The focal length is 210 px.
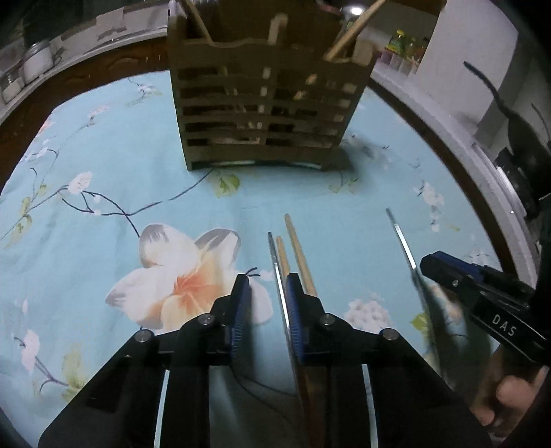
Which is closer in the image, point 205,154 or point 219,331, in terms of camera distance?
point 219,331

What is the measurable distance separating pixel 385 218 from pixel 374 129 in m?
0.19

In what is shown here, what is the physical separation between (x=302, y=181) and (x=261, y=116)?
0.07 metres

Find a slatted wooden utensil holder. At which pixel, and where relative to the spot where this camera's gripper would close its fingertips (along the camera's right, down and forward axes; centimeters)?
(265, 114), offset (0.0, -12.2, 1.9)

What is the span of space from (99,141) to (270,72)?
229 millimetres

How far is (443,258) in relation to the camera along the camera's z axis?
12.6 cm

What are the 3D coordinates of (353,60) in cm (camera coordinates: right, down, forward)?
(6.3, -11.9, 10.9)

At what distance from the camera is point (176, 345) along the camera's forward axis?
6.5 cm

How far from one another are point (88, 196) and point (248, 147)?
6.41 inches

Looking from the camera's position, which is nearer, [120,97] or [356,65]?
[356,65]

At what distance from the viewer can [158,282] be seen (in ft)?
0.42

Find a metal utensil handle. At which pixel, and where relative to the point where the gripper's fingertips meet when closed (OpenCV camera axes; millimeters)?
(275, 261), offset (7, -10, 17)

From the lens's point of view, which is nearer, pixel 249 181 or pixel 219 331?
pixel 219 331

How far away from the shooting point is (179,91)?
0.12 meters

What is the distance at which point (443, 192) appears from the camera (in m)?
0.24

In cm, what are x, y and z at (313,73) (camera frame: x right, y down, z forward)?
(3.4, -10.8, 12.0)

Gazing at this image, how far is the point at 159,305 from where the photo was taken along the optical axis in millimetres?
119

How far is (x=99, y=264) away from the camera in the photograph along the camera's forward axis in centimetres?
12.3

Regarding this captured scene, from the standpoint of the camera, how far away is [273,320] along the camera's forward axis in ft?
0.41
